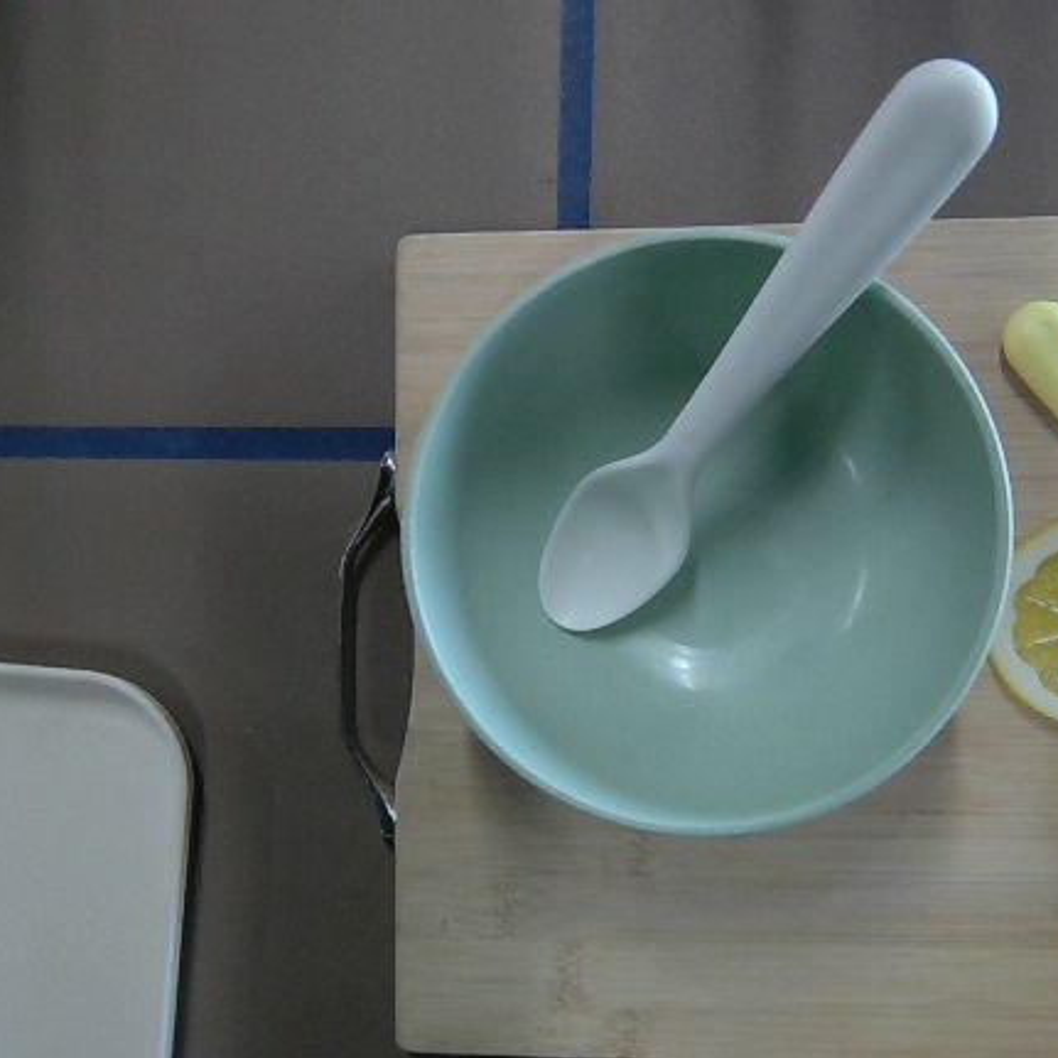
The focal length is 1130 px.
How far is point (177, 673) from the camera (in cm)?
35.3
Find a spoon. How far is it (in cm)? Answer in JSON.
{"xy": [619, 541], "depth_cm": 29.3}
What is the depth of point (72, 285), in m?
0.36
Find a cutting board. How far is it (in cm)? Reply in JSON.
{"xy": [929, 926], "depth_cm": 32.3}
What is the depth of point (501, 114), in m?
0.35
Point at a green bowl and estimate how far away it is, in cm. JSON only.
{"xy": [816, 639], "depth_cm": 29.1}
